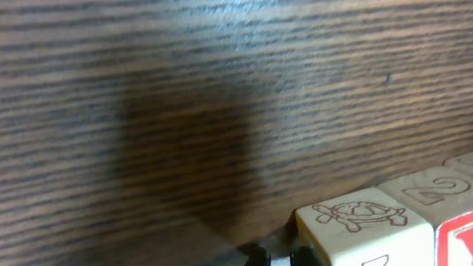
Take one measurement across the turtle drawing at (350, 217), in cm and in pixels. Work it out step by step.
Physical size ~ 2.5 cm
Edge pixels: (317, 220), (403, 213)
Size in pixels = sqrt((403 - 317)**2 + (220 - 213)**2) = 86 px
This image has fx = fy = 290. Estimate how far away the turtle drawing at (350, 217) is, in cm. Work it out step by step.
Depth = focal length * physical size / size in pixels = 290 * 2.5 / 86 = 8.4 cm
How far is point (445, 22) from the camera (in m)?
0.094
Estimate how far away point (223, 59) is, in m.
0.081
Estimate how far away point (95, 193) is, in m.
0.082
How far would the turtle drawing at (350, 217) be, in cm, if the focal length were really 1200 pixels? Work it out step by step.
Depth = focal length * physical size / size in pixels = 1200 * 2.5 / 86 = 34.9 cm
